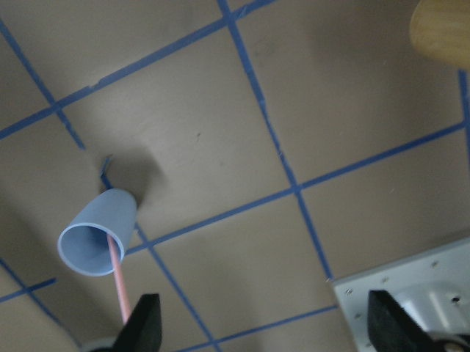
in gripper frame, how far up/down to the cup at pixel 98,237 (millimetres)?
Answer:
Down by 54 mm
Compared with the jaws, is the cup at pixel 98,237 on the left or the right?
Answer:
Left
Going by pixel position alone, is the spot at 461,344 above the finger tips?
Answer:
No
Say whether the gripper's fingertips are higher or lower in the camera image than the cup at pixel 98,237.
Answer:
Lower
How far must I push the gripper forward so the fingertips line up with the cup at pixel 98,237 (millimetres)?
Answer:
Approx. 277 mm
